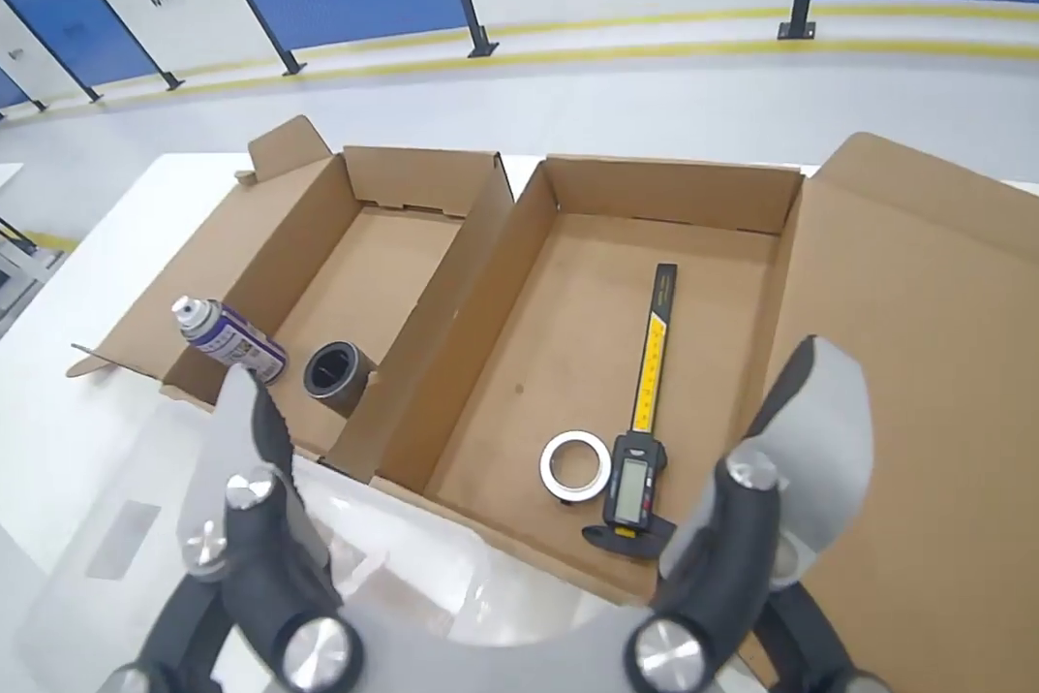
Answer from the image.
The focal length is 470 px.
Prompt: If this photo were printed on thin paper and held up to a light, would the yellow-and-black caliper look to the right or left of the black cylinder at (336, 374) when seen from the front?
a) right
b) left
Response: a)

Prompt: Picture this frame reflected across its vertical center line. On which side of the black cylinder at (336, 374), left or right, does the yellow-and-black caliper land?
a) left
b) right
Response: a)

